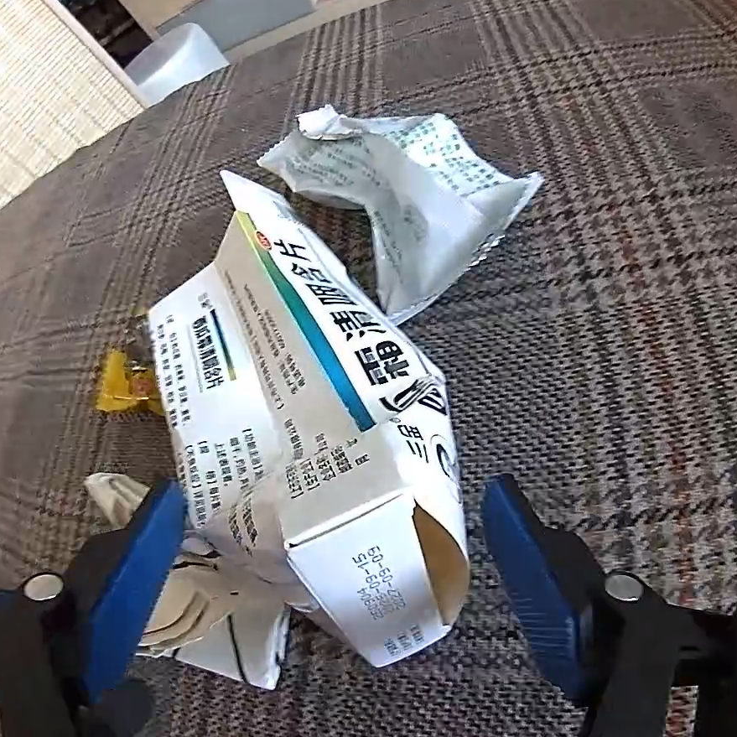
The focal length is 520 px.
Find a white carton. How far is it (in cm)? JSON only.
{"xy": [309, 423], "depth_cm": 11.8}
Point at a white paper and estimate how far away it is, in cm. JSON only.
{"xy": [435, 204], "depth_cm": 15.0}
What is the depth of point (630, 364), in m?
0.130
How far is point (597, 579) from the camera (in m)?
0.072
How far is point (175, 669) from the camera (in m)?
0.148
